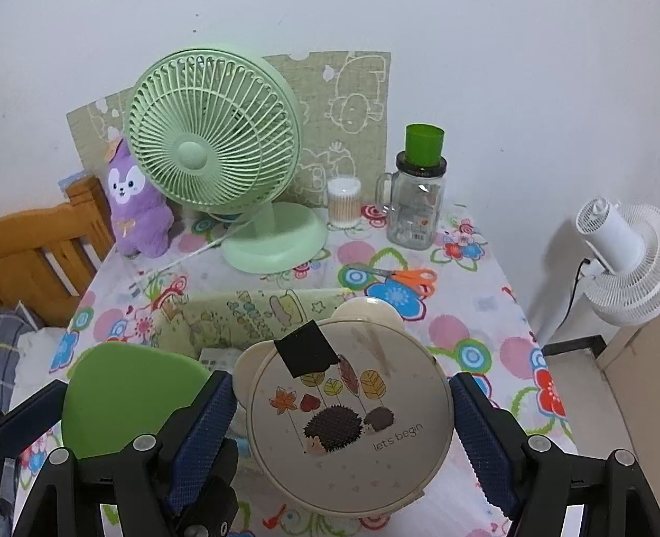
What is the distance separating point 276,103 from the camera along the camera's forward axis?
0.29m

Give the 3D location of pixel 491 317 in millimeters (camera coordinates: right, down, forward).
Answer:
(219, 64, 401)

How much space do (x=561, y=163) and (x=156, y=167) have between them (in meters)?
0.74

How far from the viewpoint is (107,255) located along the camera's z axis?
0.61 metres

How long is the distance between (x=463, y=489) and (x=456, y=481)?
0.01m

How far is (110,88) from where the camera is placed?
41.9cm

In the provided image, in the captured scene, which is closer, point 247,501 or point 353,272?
point 247,501

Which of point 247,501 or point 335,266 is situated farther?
point 335,266

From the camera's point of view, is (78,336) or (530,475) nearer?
(530,475)

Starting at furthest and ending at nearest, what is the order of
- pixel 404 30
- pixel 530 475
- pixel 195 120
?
pixel 404 30, pixel 195 120, pixel 530 475

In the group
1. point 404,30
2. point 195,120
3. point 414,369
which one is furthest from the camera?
point 404,30

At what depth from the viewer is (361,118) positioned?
0.51 m

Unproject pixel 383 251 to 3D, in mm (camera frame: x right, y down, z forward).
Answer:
(84, -28, 509)

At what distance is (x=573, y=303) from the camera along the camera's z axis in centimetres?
60.3

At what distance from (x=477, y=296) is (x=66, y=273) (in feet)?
3.06

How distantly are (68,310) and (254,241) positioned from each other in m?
0.72

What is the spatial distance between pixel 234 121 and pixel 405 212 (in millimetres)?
278

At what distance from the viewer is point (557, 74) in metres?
0.42

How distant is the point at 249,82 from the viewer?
0.27 metres

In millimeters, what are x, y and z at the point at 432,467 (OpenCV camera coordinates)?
(35, 69, 93)

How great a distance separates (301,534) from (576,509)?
0.29m

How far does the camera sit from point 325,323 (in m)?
0.12

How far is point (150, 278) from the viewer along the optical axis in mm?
494
